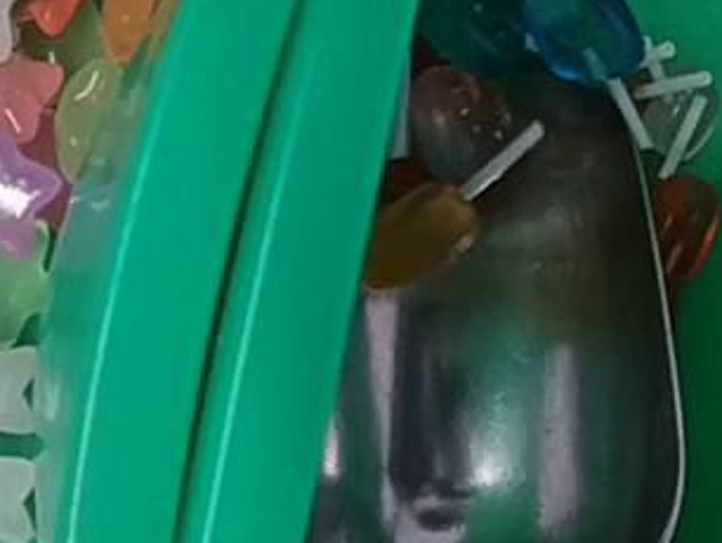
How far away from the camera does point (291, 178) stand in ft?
0.232

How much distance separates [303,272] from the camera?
0.071 metres

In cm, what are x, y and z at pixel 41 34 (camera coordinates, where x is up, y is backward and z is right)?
(3.8, -12.0, -5.2)

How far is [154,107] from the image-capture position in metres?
0.067

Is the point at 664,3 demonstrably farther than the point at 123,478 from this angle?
Yes

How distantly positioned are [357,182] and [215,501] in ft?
0.102

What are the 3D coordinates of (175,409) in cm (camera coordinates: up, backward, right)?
(-1.2, -6.8, -1.6)

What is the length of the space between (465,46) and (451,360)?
51 mm

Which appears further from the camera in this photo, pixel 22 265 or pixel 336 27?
pixel 22 265

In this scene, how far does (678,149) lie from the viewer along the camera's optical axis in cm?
15.6

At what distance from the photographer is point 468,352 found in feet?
0.394

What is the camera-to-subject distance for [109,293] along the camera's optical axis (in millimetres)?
66

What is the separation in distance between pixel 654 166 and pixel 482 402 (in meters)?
0.070

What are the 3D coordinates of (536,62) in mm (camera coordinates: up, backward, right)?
(35, -131, 29)

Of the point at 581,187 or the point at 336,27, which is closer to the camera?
the point at 336,27

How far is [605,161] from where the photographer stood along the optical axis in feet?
0.429

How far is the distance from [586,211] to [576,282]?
1.2 centimetres

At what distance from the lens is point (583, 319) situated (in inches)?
4.85

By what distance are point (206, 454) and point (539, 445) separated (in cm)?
6.2

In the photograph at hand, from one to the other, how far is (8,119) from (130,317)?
7.0 centimetres

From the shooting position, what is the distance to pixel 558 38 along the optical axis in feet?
0.411
